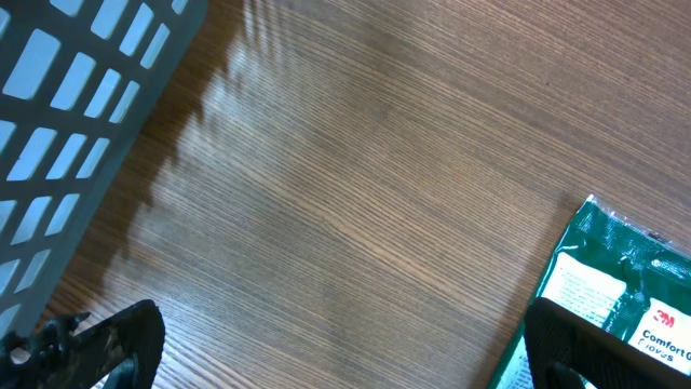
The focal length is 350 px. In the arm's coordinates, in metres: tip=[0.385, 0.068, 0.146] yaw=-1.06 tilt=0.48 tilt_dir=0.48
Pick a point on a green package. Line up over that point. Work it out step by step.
Green package: at (615, 279)
Where the gripper would land: (341, 246)
Gap right in the image ≈ 0.201 m
Gap up in the image ≈ -0.022 m
Image right, in the arm's axes = (cos(yaw), sin(yaw)) = (cos(-1.06), sin(-1.06)) = (0.489, -0.872)
Image up, in the arm's axes = (-sin(yaw), cos(yaw)) = (0.872, 0.489)
Move = gap right × image right + gap up × image up = 0.201 × (0.489, -0.872) + (-0.022) × (0.872, 0.489) = (0.079, -0.186) m
Target = tip + move = (0.385, 0.068) + (0.079, -0.186) = (0.464, -0.118) m
Distance to move = √(0.079² + (-0.186)²) = 0.202 m
Already lined up (within 0.02 m)? 0.202 ≥ 0.02, so no
